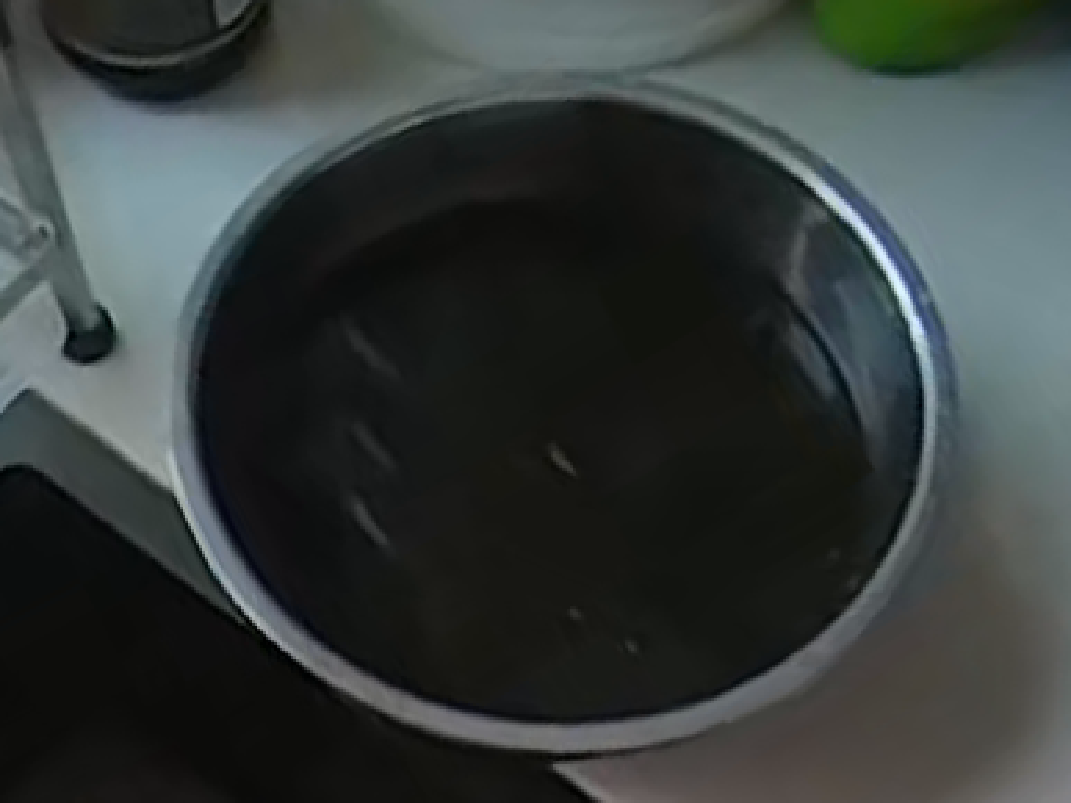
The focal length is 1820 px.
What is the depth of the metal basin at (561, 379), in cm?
55.7
